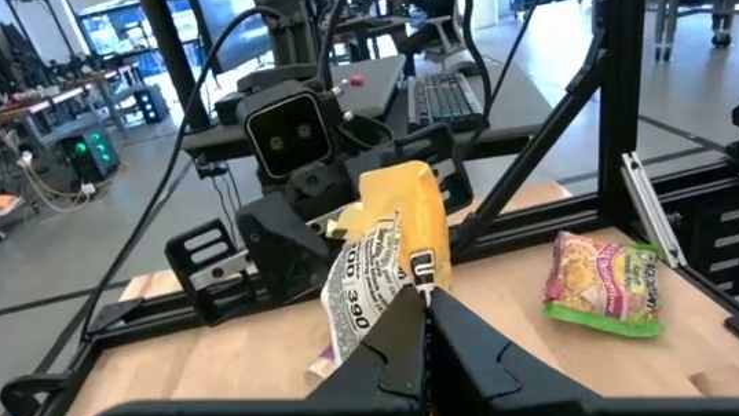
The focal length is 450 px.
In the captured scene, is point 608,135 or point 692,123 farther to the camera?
point 692,123

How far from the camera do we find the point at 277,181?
28.5 centimetres

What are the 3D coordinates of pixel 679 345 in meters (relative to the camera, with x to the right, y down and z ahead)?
(0.296, 0.131, 0.413)

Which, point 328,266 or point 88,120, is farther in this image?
point 88,120

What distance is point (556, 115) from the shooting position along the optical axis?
537 mm

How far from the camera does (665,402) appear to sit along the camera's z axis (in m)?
0.03

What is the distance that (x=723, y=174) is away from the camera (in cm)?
63.2

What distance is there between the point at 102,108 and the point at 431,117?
5.24 metres

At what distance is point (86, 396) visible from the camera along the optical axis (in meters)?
0.52

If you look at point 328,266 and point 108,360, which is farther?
point 108,360

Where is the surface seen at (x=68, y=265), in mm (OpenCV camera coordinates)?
(-1945, 370, 2861)

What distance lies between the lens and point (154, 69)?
17.132 feet

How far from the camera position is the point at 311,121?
0.909 ft

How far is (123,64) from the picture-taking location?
490.7 cm

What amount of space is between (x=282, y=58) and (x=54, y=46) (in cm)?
552.4

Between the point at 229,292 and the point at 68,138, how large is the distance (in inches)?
182.00

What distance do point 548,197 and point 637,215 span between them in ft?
0.47
